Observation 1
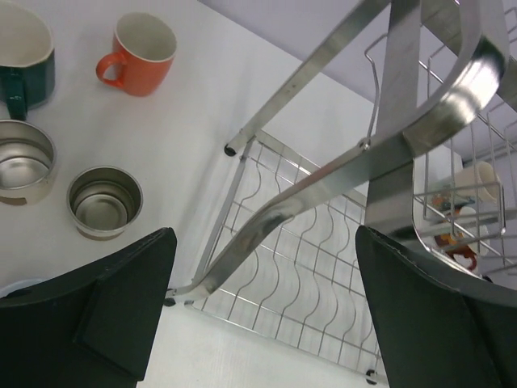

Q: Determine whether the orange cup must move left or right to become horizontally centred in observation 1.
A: right
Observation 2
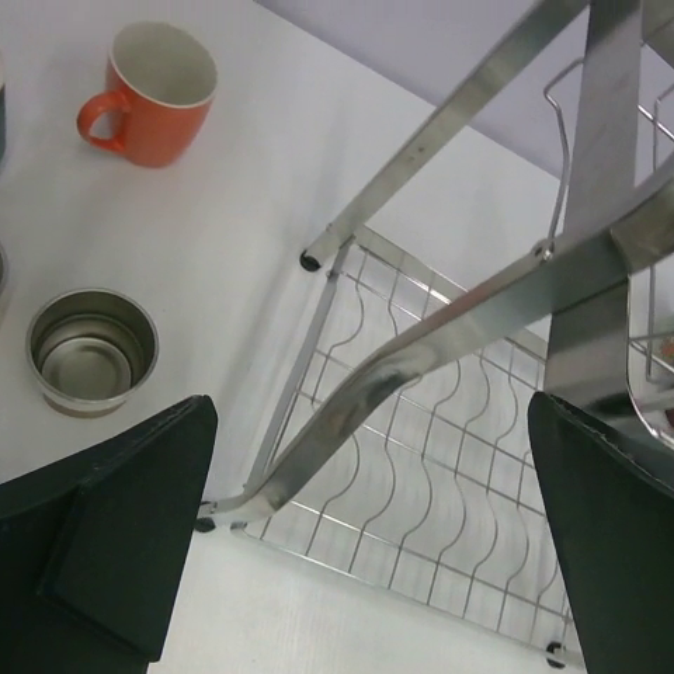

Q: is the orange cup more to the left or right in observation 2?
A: left
